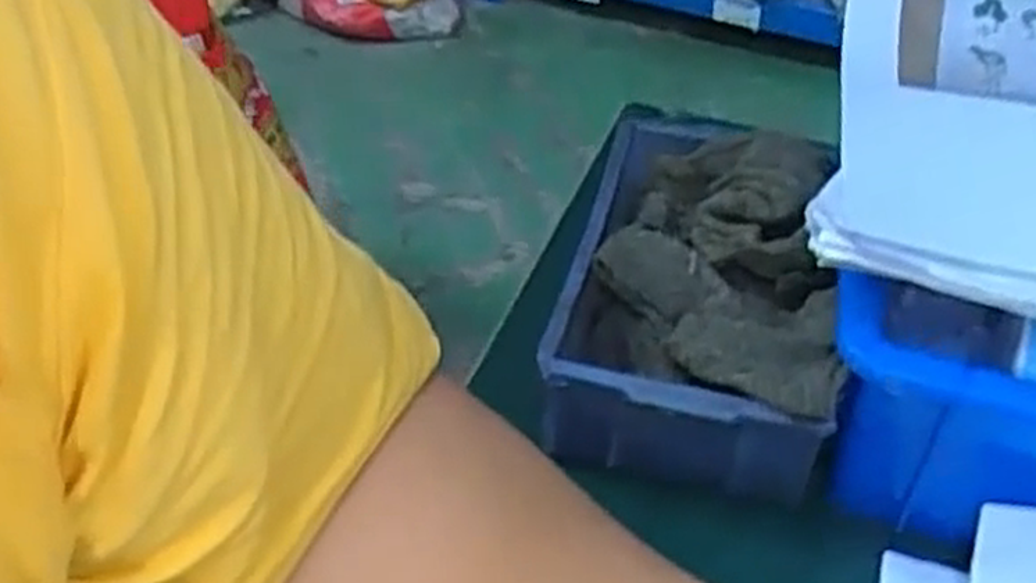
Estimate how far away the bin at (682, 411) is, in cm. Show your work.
Endpoints: (694, 117), (694, 484)
Real span ≈ 13.3 cm
Apparent span = 484 - 117 = 367 px
Focal length ≈ 1090 px
Depth = focal length × real span / apparent span = 1090 × 13.3 / 367 = 39.5 cm
